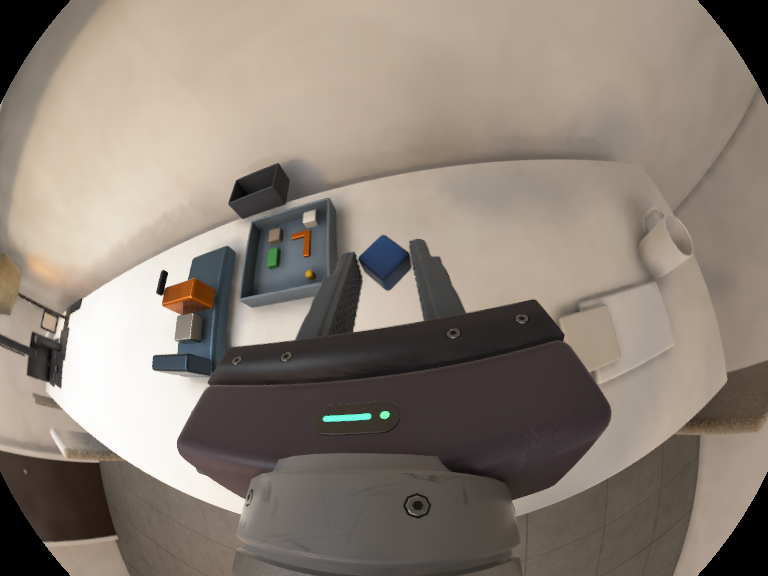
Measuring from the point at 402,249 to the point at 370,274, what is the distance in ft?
0.10

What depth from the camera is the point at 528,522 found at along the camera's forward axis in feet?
2.19

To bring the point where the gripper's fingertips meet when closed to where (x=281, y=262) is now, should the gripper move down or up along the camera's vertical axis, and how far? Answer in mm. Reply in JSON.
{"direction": "up", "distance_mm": 26}

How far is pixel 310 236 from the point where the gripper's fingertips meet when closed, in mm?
295

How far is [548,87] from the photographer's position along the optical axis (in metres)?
0.38

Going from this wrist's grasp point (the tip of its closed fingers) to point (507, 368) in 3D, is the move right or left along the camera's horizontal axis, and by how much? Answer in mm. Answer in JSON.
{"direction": "right", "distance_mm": 27}

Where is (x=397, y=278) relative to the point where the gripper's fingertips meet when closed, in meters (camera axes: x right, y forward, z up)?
(0.009, 0.001, -0.013)

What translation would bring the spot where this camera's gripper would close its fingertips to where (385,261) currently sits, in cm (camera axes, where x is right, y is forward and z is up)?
(0.0, -0.9, -0.1)

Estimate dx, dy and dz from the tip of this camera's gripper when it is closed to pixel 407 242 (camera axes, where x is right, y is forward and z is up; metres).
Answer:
(0.037, 0.227, 0.054)

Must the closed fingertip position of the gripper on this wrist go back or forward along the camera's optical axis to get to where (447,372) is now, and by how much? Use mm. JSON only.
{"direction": "back", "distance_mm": 129}

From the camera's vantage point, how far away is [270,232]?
44.9 cm

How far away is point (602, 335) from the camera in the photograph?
0.902 feet

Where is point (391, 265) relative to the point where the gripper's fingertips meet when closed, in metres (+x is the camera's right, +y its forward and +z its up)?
(0.004, -0.011, -0.004)

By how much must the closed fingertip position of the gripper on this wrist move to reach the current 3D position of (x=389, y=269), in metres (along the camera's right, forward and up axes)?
(0.003, -0.012, -0.007)

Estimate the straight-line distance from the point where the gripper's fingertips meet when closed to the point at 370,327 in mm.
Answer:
200

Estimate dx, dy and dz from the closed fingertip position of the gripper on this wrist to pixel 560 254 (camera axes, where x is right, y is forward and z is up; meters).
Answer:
(0.294, 0.171, 0.036)

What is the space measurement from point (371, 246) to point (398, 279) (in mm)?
31

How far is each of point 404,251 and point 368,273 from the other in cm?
3.3

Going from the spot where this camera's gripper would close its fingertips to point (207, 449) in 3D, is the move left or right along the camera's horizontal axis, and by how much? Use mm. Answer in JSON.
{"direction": "left", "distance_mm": 45}

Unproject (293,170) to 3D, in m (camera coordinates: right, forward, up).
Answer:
(-0.233, 0.585, 0.302)
